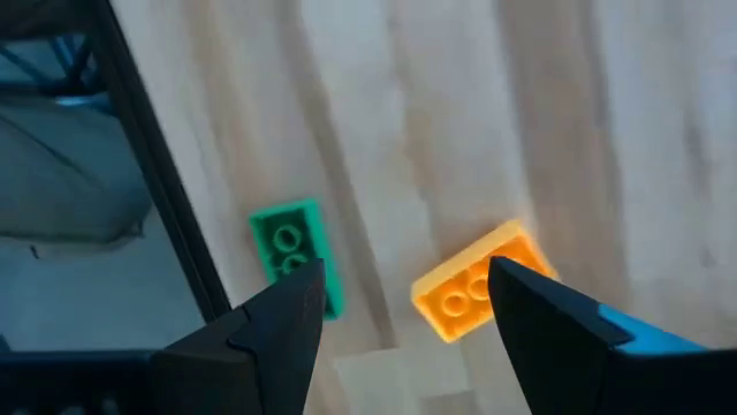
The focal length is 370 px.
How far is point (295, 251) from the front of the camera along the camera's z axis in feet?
0.647

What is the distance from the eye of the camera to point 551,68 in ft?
0.578

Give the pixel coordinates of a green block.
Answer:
(296, 256)

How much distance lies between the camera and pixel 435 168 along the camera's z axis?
0.638ft

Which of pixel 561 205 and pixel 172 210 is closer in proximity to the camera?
pixel 561 205

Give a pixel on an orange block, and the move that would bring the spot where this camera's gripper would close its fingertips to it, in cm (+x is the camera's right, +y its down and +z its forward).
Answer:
[475,292], offset (4.1, 2.4, 8.0)

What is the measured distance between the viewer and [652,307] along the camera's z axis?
0.201m

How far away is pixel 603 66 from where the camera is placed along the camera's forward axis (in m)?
0.174

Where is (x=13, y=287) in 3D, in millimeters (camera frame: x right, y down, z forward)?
(-909, 198, 925)

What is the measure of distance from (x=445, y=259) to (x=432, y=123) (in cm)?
7.4

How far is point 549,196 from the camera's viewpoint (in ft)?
0.629

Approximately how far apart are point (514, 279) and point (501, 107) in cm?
11.9

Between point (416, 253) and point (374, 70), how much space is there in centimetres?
9.9

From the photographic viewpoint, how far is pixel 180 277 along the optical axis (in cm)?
86.7

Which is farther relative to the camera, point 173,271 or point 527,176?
point 173,271

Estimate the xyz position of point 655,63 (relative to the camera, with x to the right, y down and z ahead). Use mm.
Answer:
(131, -67, 171)

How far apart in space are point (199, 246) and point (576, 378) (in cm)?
21.0

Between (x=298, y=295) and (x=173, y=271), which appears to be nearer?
(x=298, y=295)

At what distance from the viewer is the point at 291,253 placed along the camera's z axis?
0.647 ft
